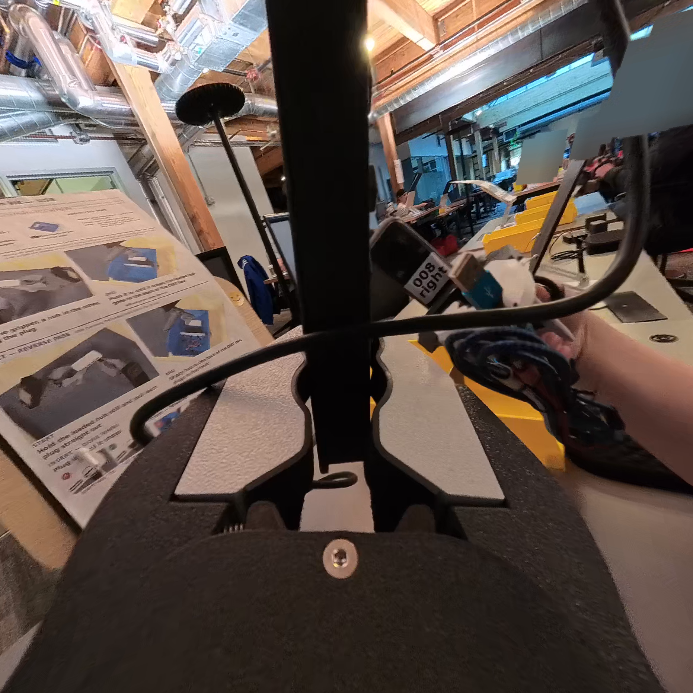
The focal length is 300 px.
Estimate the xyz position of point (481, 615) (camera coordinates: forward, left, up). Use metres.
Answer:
(0.044, -0.019, -0.039)

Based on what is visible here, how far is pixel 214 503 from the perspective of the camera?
0.060m

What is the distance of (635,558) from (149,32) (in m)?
3.774

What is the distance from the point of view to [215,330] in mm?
435

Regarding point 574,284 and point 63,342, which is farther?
point 574,284

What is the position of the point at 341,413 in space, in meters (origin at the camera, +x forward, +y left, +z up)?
(0.107, 0.002, -0.024)

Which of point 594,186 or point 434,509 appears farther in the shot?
point 594,186

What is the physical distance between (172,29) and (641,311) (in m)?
3.469

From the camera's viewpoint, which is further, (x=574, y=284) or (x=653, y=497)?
(x=574, y=284)

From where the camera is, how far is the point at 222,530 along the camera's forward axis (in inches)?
2.27

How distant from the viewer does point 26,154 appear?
278.7 cm

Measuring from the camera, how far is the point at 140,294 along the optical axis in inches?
15.31

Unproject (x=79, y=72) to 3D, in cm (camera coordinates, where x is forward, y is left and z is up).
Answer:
(238.7, 214.0, 218.1)

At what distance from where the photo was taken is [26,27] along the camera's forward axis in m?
2.088

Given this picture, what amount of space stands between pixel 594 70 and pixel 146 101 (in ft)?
21.643

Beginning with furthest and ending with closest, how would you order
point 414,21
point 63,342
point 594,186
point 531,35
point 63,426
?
point 531,35 > point 414,21 > point 594,186 > point 63,342 > point 63,426

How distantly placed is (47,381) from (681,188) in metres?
2.327

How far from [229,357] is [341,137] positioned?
1.338ft

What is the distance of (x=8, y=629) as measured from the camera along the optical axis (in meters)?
1.206

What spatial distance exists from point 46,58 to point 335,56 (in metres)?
3.616

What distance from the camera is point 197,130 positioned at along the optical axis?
3301 millimetres

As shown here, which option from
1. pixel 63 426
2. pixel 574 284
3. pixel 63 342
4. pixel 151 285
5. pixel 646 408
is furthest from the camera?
pixel 574 284

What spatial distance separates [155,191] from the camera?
4.059 meters
